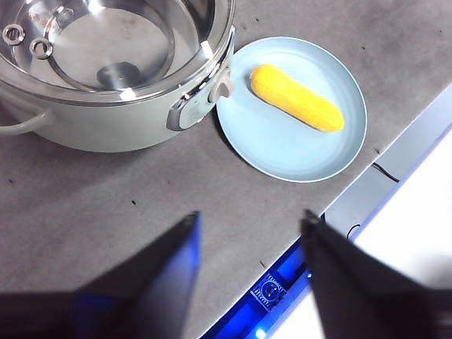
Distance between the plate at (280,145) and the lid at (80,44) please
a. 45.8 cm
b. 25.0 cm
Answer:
b
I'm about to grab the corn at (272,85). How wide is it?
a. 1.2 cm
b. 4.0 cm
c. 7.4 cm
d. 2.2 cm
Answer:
b
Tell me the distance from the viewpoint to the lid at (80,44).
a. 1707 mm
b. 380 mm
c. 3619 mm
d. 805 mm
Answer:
b
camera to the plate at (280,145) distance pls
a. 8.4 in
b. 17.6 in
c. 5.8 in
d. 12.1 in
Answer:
b
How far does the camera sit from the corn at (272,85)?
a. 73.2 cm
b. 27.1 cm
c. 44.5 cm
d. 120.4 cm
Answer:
c
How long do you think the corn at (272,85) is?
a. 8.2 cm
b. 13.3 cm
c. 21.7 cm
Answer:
b
